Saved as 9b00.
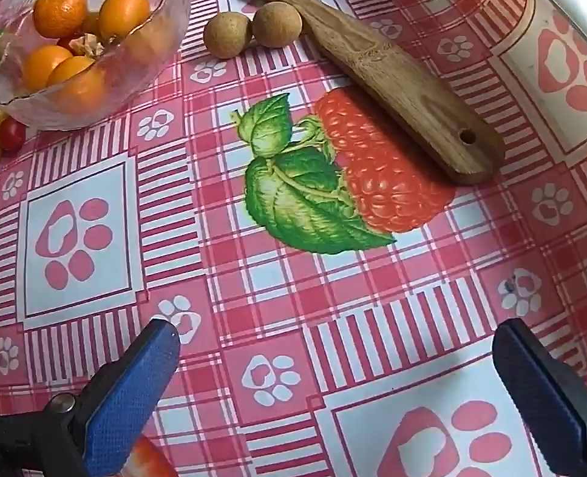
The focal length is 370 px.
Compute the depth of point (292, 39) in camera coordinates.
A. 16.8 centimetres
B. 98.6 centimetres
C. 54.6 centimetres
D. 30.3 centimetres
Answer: A. 16.8 centimetres
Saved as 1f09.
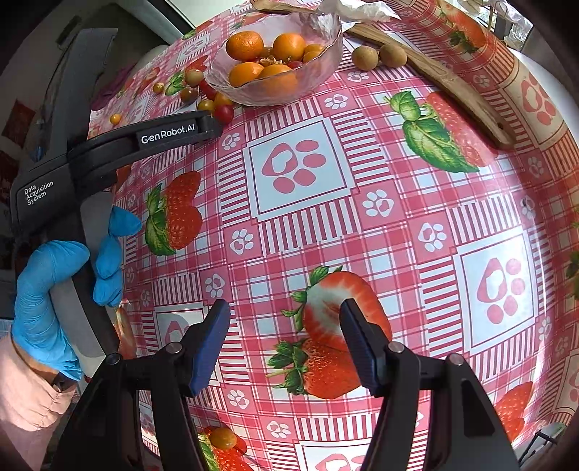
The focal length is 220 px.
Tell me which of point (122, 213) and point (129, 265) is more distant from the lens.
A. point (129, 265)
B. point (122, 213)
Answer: A. point (129, 265)
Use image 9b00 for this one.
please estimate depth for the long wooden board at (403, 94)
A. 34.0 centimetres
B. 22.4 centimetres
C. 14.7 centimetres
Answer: C. 14.7 centimetres
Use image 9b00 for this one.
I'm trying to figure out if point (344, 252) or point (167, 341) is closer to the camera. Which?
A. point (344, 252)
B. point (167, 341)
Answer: B. point (167, 341)
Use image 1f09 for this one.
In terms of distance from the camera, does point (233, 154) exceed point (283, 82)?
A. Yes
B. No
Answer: A. Yes
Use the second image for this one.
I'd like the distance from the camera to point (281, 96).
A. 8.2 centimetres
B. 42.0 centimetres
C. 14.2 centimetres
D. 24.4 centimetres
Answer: C. 14.2 centimetres
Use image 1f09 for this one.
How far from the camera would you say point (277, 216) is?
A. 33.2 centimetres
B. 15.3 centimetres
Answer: B. 15.3 centimetres
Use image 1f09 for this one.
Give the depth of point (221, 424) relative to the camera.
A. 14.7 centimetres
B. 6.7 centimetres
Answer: A. 14.7 centimetres
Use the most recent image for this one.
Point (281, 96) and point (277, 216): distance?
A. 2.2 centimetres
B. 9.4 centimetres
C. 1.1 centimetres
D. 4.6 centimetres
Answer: B. 9.4 centimetres
